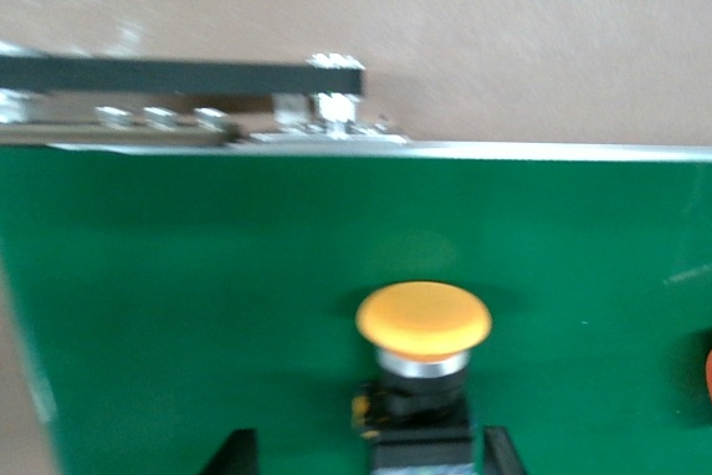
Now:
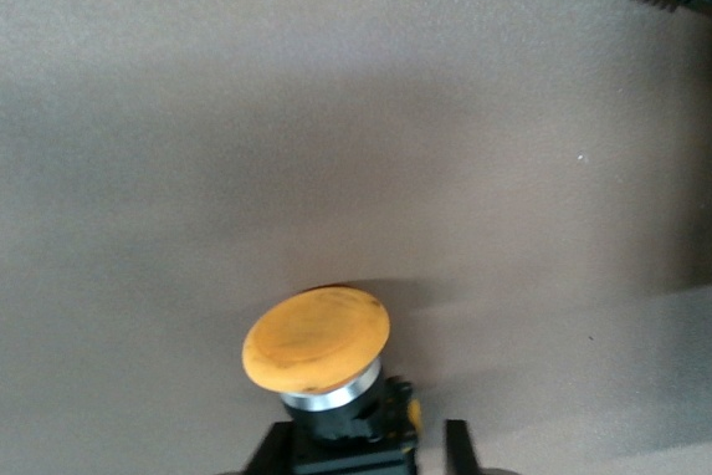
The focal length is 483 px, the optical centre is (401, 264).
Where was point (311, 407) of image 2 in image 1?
moved
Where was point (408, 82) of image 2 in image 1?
out of view
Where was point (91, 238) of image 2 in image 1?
out of view
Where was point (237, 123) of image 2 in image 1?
out of view
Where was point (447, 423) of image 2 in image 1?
on the gripper
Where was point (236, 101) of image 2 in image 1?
out of view
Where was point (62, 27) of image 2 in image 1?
out of view
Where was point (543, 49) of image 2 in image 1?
out of view
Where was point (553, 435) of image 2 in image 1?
[36, 426]
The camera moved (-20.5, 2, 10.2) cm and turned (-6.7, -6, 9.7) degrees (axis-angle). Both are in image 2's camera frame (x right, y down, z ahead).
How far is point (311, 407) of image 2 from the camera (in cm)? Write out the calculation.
Match in image 1: it moved, so can't triangulate
Depth ≈ 12.5 cm
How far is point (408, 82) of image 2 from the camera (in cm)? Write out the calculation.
Match in image 1: out of view, so can't triangulate
Depth ≈ 11.9 cm
